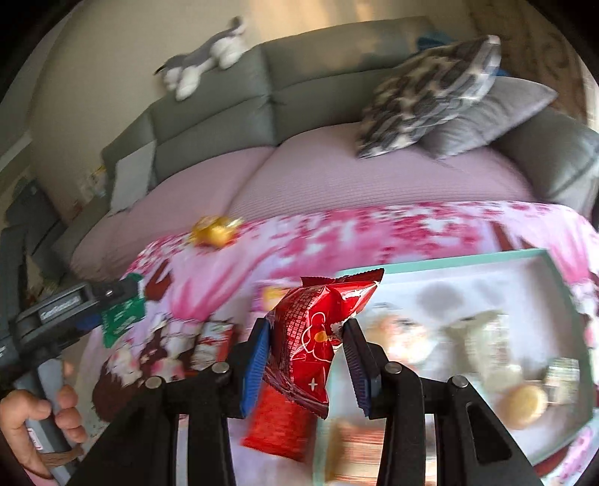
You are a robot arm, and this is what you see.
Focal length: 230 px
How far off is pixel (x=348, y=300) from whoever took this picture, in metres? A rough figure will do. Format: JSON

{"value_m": 0.11}

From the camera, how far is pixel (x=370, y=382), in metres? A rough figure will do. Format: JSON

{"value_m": 0.07}

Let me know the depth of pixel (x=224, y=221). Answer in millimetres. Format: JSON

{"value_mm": 385}

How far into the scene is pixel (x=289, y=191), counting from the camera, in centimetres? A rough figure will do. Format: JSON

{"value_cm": 47}

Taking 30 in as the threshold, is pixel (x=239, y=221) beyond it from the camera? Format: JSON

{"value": false}

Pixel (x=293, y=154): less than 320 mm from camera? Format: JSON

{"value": false}

